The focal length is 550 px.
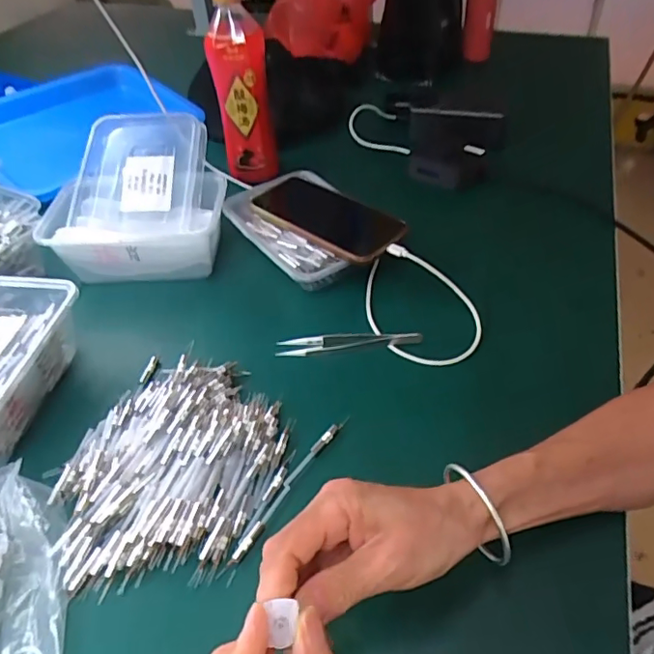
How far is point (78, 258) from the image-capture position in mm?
544

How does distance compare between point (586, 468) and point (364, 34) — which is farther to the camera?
point (364, 34)

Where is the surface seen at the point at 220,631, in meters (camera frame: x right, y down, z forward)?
(-0.065, 0.188, 0.345)

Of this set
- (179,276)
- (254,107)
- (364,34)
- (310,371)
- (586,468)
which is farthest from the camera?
(364,34)

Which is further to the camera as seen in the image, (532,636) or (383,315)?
(383,315)

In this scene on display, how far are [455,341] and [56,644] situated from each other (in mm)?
359

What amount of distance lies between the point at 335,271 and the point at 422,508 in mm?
290

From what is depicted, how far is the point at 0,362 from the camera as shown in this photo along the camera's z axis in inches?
16.63

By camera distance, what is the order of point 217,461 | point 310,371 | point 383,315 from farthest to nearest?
point 383,315 → point 310,371 → point 217,461

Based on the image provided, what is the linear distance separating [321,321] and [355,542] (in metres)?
0.294

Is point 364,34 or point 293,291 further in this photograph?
point 364,34

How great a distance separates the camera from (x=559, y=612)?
13.16 inches

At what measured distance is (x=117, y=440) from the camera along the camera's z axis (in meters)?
0.414

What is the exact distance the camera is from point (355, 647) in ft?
1.115

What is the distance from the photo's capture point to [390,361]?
0.472 metres

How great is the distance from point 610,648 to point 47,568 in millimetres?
348

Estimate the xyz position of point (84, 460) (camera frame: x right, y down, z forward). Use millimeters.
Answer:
(-175, 96, 406)

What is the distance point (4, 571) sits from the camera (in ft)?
1.182

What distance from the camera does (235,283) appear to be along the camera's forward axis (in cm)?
59.2

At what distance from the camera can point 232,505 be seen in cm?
37.9

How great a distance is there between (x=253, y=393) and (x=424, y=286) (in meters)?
0.190

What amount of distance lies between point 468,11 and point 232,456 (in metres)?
0.886

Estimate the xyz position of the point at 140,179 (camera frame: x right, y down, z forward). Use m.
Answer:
(-0.194, -0.155, 0.582)
